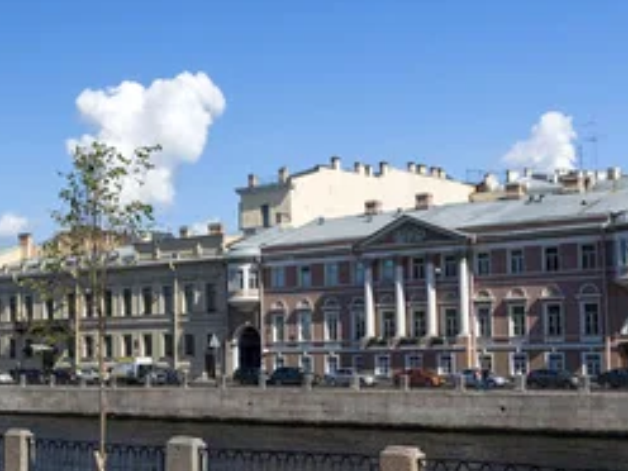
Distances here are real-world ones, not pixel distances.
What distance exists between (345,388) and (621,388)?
1393 cm

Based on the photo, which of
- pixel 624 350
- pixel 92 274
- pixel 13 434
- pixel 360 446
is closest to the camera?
pixel 92 274

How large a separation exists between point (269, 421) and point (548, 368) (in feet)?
64.1

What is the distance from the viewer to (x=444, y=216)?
80.0m

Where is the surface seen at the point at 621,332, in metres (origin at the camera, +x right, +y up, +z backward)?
(17.85, -5.71, -67.55)

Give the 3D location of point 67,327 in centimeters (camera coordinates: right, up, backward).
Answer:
(-363, -136, -1646)

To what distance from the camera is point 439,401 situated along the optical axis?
54.9 m

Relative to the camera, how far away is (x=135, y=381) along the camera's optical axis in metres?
73.5

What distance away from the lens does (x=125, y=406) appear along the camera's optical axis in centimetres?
6416

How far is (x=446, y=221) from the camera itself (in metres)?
78.7

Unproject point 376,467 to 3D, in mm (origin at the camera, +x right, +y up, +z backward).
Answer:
(878, -3324, -16314)

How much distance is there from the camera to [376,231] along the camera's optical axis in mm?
79214

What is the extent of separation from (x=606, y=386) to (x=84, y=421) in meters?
28.5

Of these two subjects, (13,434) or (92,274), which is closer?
(92,274)

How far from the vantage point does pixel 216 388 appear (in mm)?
62349

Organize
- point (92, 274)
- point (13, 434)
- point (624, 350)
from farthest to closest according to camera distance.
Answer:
1. point (624, 350)
2. point (13, 434)
3. point (92, 274)

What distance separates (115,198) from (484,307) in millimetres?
61143

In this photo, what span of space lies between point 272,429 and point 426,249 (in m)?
21.7

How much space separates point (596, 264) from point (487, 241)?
7628mm

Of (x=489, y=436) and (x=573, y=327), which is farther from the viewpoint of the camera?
(x=573, y=327)

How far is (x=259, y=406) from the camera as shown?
60540 mm

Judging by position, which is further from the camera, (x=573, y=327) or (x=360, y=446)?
(x=573, y=327)

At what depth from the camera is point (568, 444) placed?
160 feet
